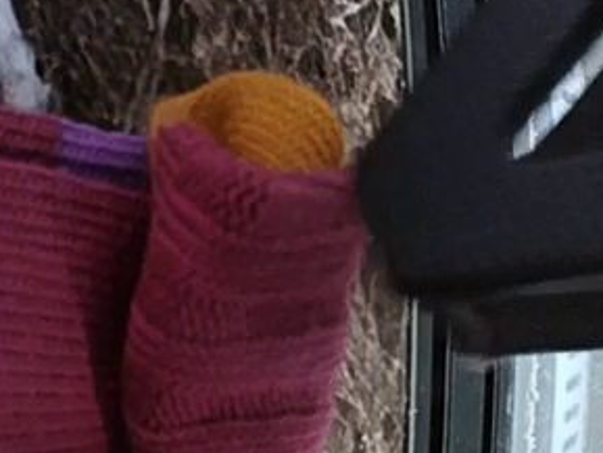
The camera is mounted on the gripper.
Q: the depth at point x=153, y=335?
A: About 0.074 metres.
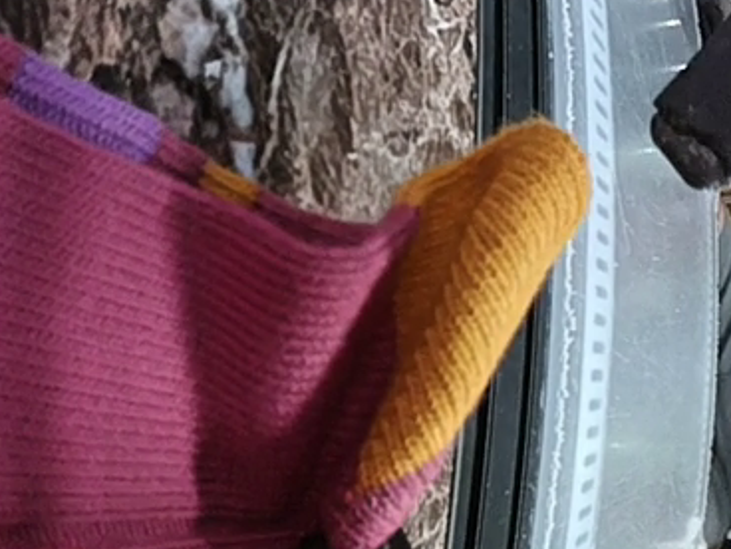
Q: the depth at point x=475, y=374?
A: About 0.084 metres.
